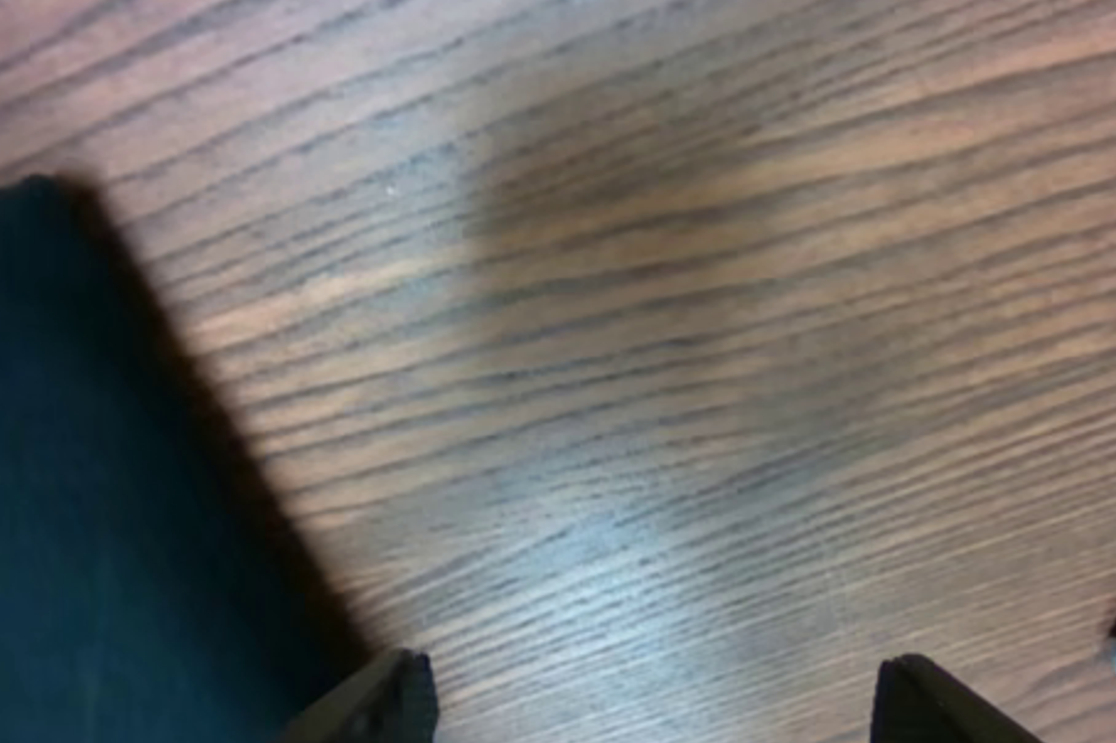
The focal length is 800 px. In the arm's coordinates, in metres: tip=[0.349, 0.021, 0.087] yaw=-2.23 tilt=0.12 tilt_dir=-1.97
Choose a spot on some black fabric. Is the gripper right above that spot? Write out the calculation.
Black fabric: at (104, 655)
Spot straight below the gripper: (605, 396)
Offset right in the picture: about -0.103 m
Offset up in the picture: about -0.040 m
Picture right, in the arm's axes = (cos(yaw), sin(yaw)) = (cos(-2.23), sin(-2.23)) = (-0.612, -0.790)
Picture up, in the arm's axes = (-sin(yaw), cos(yaw)) = (0.790, -0.612)
Move = offset right * picture right + offset up * picture up = -0.103 * (-0.612, -0.790) + (-0.040) * (0.790, -0.612) = (0.031, 0.106) m
Goal = tip + move = (0.349, 0.021) + (0.031, 0.106) = (0.380, 0.127) m
Length of the move = sqrt(0.031^2 + 0.106^2) = 0.110 m
Lined up (within 0.02 m)? 0.110 >= 0.02, so no
